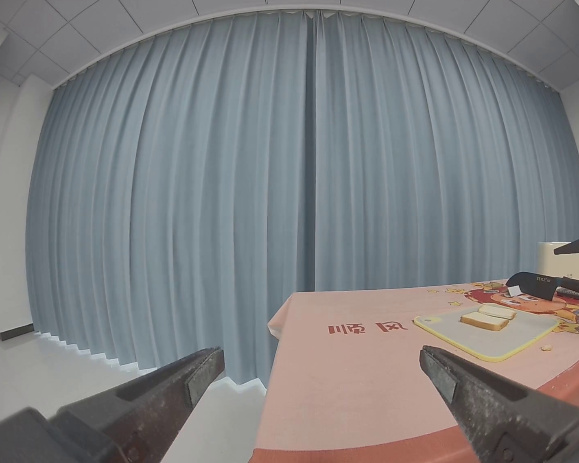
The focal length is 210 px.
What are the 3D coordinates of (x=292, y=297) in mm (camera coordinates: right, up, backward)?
(8, -196, -611)

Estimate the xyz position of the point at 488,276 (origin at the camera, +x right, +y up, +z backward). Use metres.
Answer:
(1.334, -0.284, -1.046)

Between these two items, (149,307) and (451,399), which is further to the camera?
(149,307)

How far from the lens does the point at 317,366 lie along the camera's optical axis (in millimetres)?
235

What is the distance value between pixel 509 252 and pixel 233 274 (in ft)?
6.134

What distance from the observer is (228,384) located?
115.7 centimetres

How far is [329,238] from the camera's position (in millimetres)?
1146

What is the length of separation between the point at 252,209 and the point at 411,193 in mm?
940

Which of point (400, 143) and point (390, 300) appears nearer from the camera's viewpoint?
point (390, 300)

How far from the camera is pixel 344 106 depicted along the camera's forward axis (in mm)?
1189

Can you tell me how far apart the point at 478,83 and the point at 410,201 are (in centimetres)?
129.6

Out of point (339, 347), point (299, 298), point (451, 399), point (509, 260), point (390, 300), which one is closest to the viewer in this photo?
point (451, 399)

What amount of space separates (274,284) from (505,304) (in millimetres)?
1023

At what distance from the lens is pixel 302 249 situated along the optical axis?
1.149 metres

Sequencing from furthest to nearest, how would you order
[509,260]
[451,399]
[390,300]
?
[509,260], [390,300], [451,399]

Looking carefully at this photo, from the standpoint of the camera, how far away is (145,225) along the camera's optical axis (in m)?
1.224

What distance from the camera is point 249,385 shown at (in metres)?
1.151

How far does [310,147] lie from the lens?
3.895ft

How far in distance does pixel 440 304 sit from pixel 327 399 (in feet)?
1.423

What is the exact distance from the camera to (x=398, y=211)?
114.3cm

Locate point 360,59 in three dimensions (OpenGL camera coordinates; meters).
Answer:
(0.473, 1.245, -1.227)

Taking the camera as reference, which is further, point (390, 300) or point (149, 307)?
point (149, 307)

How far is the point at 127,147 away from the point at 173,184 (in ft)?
1.722
